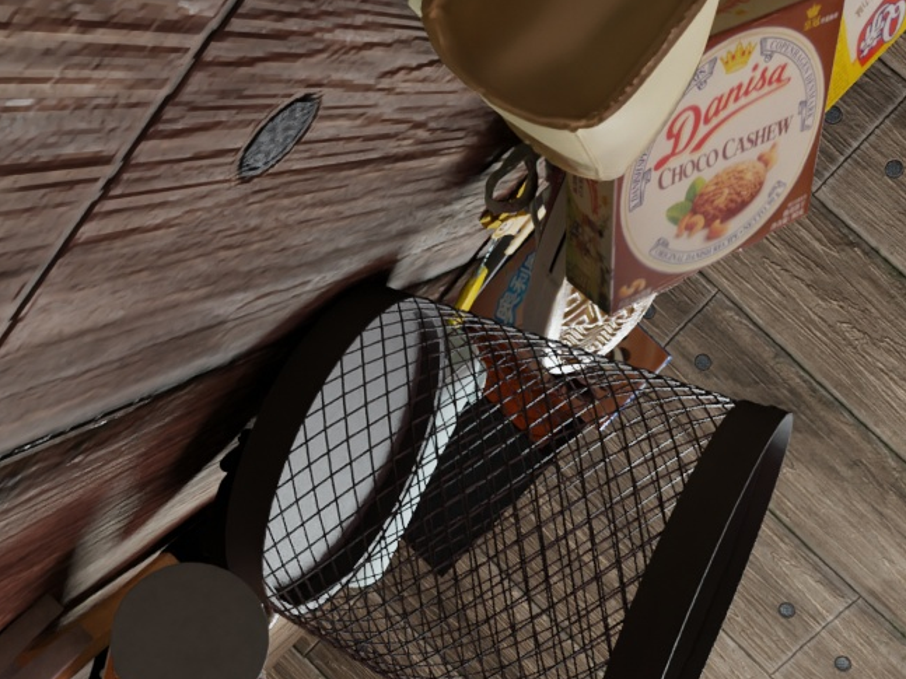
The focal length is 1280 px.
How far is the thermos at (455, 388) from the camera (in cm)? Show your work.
Opposite edges: (473, 318), (373, 584)
Physical size across the view ≈ 19.4 cm
Size in the image = √((473 - 373)² + (584 - 318)²) = 284 px
Distance = focal length × physical size / size in the image = 1280 × 19.4 / 284 = 87.4 cm
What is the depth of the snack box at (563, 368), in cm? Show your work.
Opposite edges: (496, 275), (639, 390)
Physical size across the view ≈ 15.0 cm
Size in the image = √((639 - 496)² + (390 - 275)²) = 184 px
Distance = focal length × physical size / size in the image = 1280 × 15.0 / 184 = 104.3 cm
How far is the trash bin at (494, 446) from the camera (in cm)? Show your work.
Opposite edges: (561, 377), (408, 546)
Physical size across the view ≈ 19.3 cm
Size in the image = √((561 - 408)² + (546 - 377)²) = 228 px
Distance = focal length × physical size / size in the image = 1280 × 19.3 / 228 = 108.4 cm
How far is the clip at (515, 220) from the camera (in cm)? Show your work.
Opposite edges: (486, 230), (545, 184)
Physical size across the view ≈ 4.9 cm
Size in the image = √((545 - 486)² + (230 - 184)²) = 75 px
Distance = focal length × physical size / size in the image = 1280 × 4.9 / 75 = 83.6 cm
